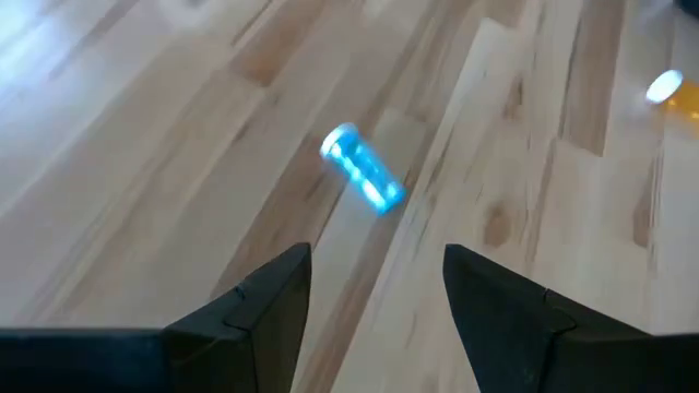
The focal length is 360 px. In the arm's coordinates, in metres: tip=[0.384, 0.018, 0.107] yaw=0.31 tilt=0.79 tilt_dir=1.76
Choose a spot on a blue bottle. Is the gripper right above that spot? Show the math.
Blue bottle: pixel (345, 149)
Where the gripper would land: (345, 311)
Gap right in the image ≈ -0.004 m
Gap up in the image ≈ 0.102 m
Image right, in the arm's axes = (cos(yaw), sin(yaw)) = (cos(0.31), sin(0.31)) = (0.952, 0.305)
Image up, in the arm's axes = (-sin(yaw), cos(yaw)) = (-0.305, 0.952)
Move = gap right × image right + gap up × image up = -0.004 × (0.952, 0.305) + 0.102 × (-0.305, 0.952) = (-0.035, 0.096) m
Target = tip + move = (0.384, 0.018) + (-0.035, 0.096) = (0.349, 0.114) m
Length of the move = √((-0.035)² + 0.096²) = 0.102 m
Lined up (within 0.02 m)? 0.102 ≥ 0.02, so no
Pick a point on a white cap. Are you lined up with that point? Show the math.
White cap: pixel (666, 85)
Where the gripper would land: (345, 311)
Gap right in the image ≈ 0.279 m
Gap up in the image ≈ 0.192 m
Image right, in the arm's axes = (cos(yaw), sin(yaw)) = (cos(0.31), sin(0.31)) = (0.952, 0.305)
Image up, in the arm's axes = (-sin(yaw), cos(yaw)) = (-0.305, 0.952)
Move = gap right × image right + gap up × image up = 0.279 × (0.952, 0.305) + 0.192 × (-0.305, 0.952) = (0.207, 0.268) m
Target = tip + move = (0.384, 0.018) + (0.207, 0.268) = (0.591, 0.286) m
Length of the move = √(0.207² + 0.268²) = 0.339 m
Lined up (within 0.02 m)? 0.339 ≥ 0.02, so no
